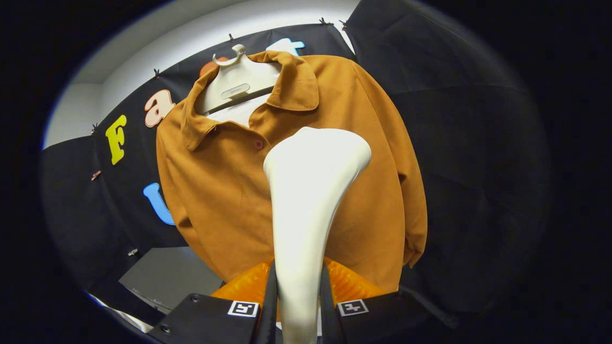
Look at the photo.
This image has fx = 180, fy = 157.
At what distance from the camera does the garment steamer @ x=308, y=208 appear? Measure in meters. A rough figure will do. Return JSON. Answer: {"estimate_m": 0.12}
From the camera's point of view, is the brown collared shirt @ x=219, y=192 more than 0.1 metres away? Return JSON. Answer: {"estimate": true}
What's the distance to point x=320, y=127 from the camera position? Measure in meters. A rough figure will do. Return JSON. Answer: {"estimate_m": 0.24}
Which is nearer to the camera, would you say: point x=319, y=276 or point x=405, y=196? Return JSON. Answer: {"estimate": "point x=319, y=276"}
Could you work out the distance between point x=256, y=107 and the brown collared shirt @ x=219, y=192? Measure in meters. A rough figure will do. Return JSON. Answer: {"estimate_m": 0.16}
